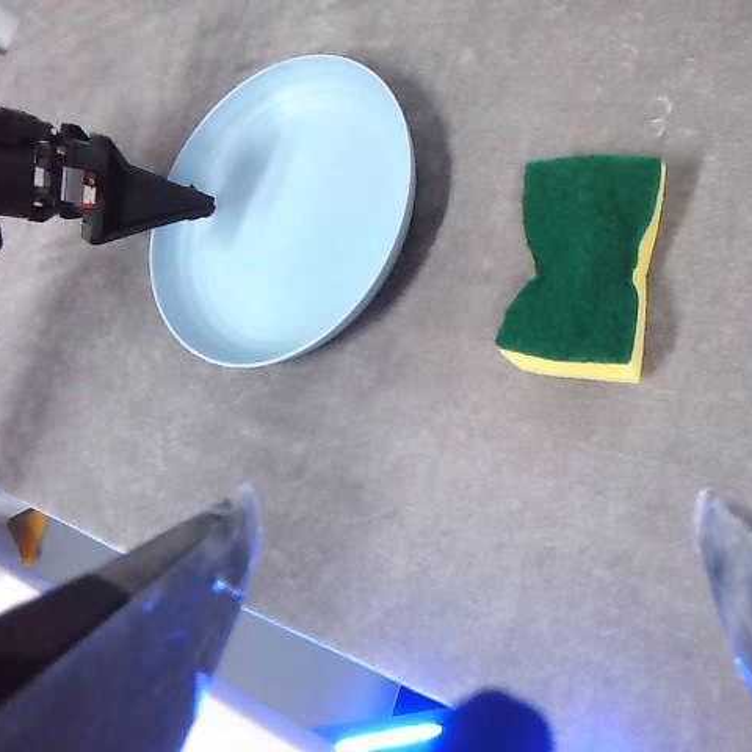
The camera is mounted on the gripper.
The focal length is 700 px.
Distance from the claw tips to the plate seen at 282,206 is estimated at three hundred sixty-eight millimetres.
